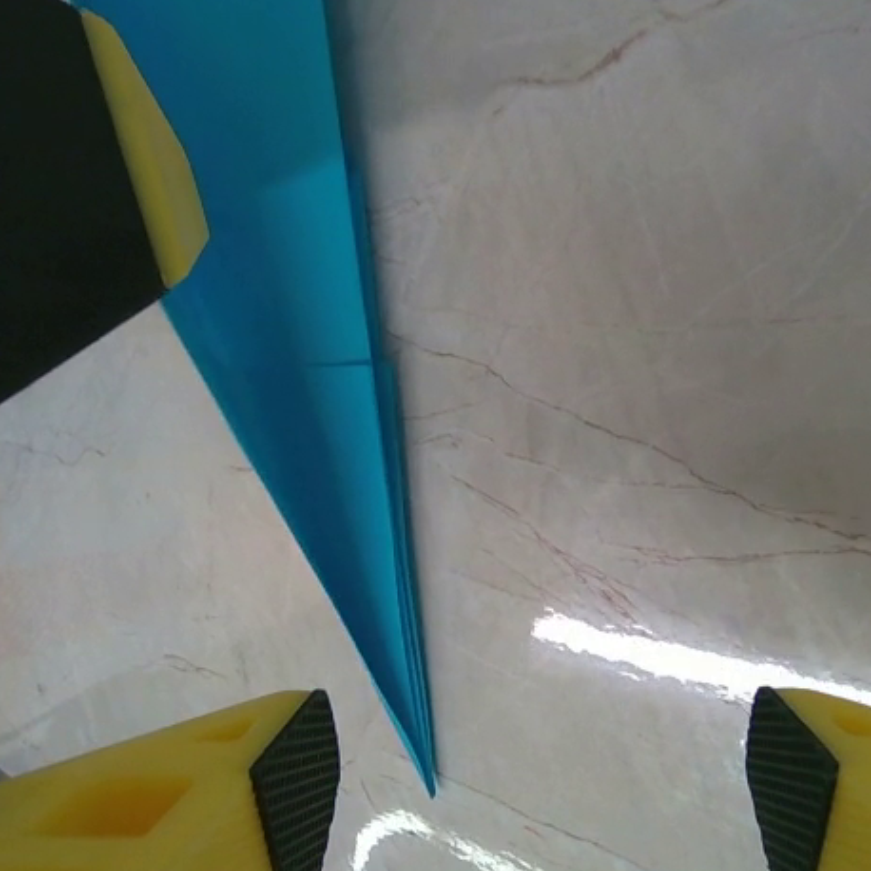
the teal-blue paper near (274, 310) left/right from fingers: Left 5.8 centimeters
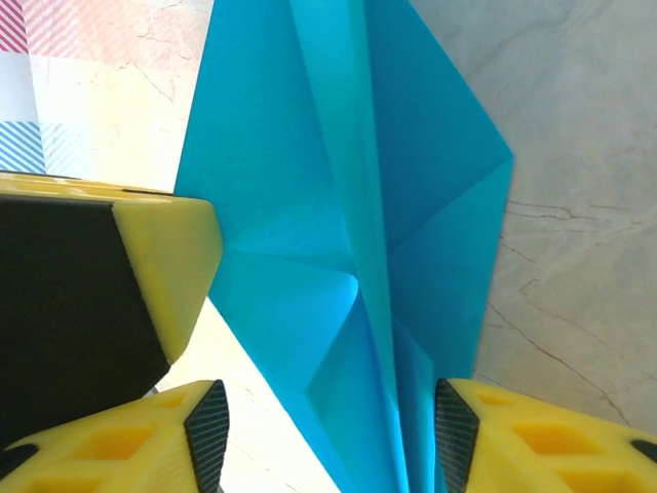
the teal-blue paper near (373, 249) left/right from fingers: Right 1.1 centimeters
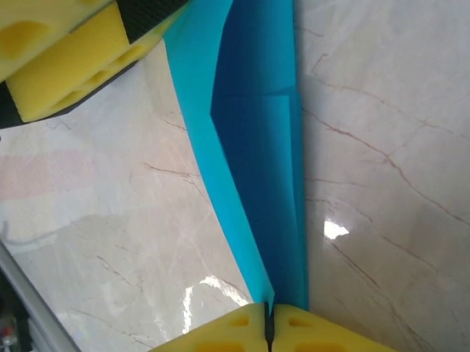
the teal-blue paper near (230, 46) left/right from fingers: Left 1.0 centimeters
